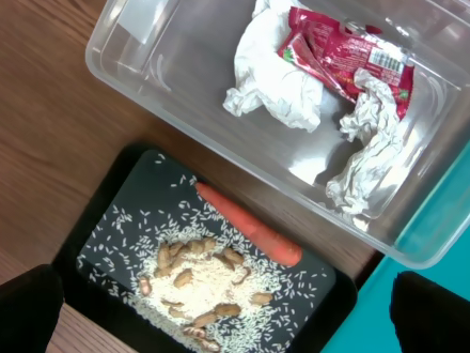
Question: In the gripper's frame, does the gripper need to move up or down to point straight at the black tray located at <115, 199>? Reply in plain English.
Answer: Shift down.

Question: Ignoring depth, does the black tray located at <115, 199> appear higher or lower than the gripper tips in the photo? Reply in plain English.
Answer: The black tray located at <115, 199> is higher in the photo.

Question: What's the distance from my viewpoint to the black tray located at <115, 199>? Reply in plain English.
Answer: Depth: 377 mm.

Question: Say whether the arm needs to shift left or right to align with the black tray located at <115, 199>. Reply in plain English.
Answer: That's left.

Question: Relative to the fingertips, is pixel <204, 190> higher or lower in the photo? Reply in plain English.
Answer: In the photo, pixel <204, 190> appears higher than the fingertips.

